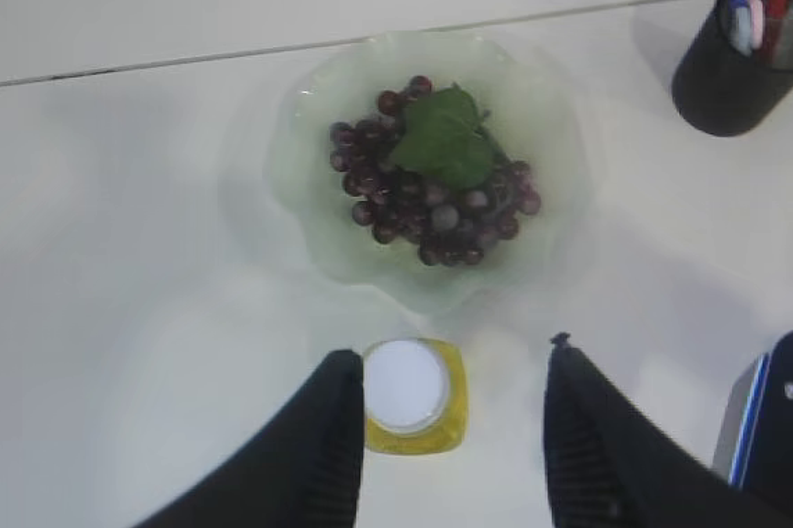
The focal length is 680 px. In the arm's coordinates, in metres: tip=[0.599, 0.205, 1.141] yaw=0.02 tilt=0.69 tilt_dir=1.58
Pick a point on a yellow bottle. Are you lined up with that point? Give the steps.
Yellow bottle: at (416, 380)
Where the gripper would land, going straight down: (443, 431)
Offset right in the picture ≈ -0.012 m
Offset up in the picture ≈ 0.019 m
Picture right, in the arm's axes = (cos(yaw), sin(yaw)) = (cos(0.02), sin(0.02)) = (1.000, 0.020)
Picture up, in the arm's axes = (-sin(yaw), cos(yaw)) = (-0.020, 1.000)
Move = offset right × picture right + offset up × picture up = -0.012 × (1.000, 0.020) + 0.019 × (-0.020, 1.000) = (-0.012, 0.019) m
New position = tip + move = (0.599, 0.205) + (-0.012, 0.019) = (0.587, 0.224) m
Distance to move = √((-0.012)² + 0.019²) = 0.022 m
Lined up (within 0.02 m)? 0.022 ≥ 0.02, so no
